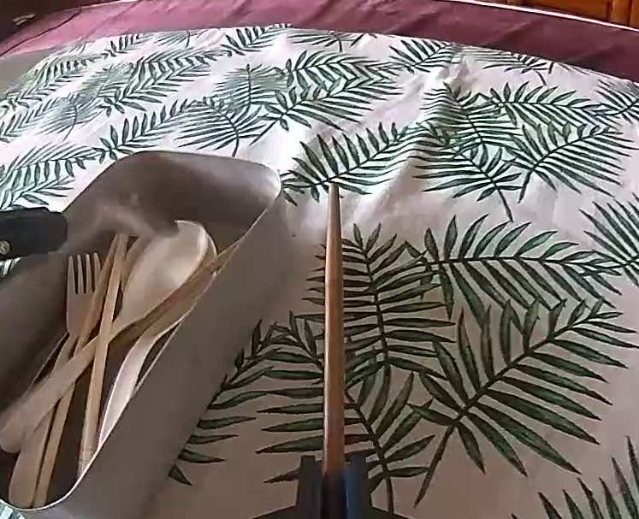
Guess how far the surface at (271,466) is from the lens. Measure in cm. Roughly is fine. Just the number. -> 21
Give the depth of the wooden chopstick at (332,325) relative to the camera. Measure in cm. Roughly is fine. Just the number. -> 15
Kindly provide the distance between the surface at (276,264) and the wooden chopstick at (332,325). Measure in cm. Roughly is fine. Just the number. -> 13
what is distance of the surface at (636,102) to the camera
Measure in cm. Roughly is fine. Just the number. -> 42
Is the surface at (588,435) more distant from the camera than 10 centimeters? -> yes
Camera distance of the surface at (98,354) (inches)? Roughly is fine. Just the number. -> 9
